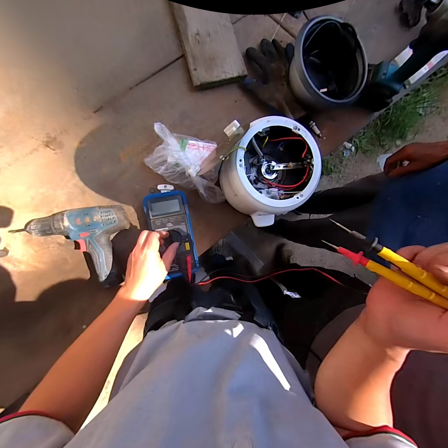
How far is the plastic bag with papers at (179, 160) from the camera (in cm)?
47.8
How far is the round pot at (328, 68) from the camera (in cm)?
51.7
